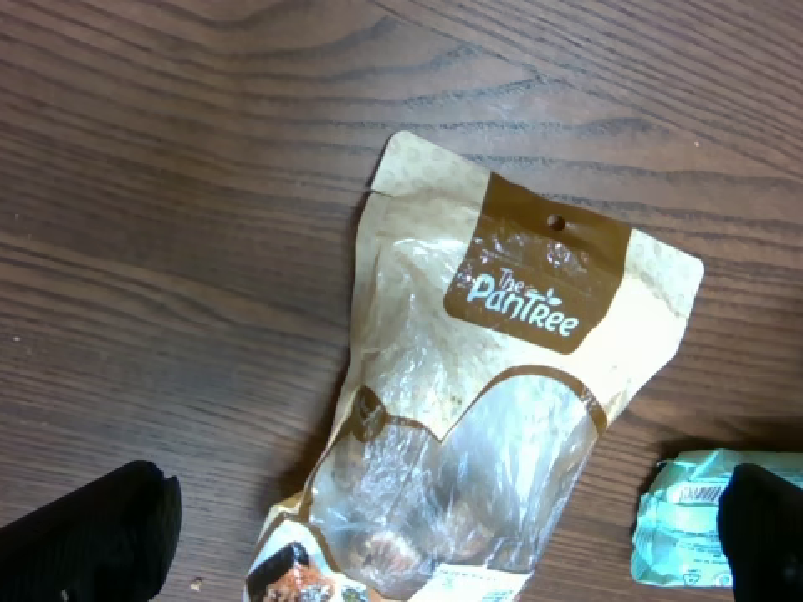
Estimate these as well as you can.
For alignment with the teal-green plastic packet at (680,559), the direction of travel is right.
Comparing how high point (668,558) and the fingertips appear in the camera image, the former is lower.
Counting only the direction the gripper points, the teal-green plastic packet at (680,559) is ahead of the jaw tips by 12 centimetres.
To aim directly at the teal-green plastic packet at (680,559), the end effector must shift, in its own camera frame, down.
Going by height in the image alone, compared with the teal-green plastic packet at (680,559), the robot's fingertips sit higher.
